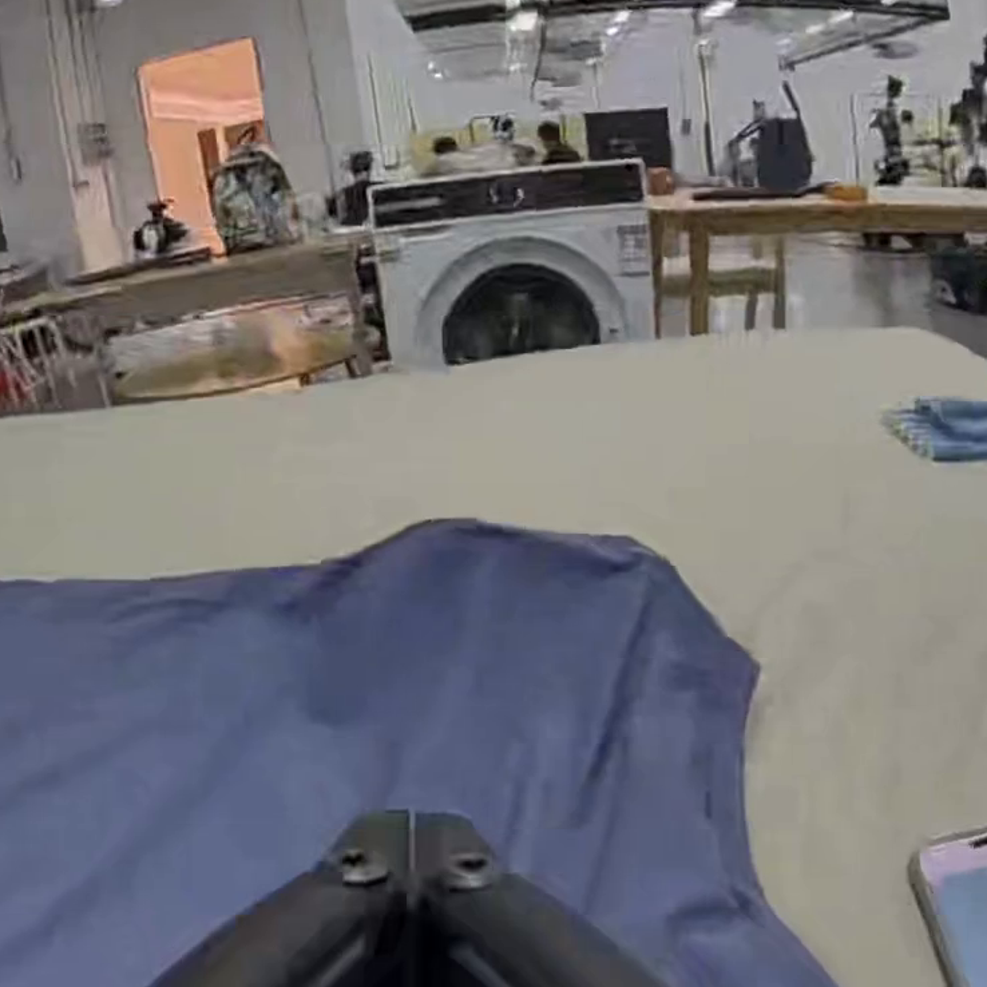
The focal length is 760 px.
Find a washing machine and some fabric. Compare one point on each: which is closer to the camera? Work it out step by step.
Washing machine: pixel (508, 262), depth ≈ 157.0 cm
Fabric: pixel (919, 633), depth ≈ 39.9 cm
Compare the depths: 39.9 < 157.0
Answer: fabric
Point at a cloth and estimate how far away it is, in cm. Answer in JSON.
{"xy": [63, 776], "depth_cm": 40.2}
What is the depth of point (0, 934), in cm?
29.2
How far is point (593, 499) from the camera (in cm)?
65.0
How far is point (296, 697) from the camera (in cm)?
45.4
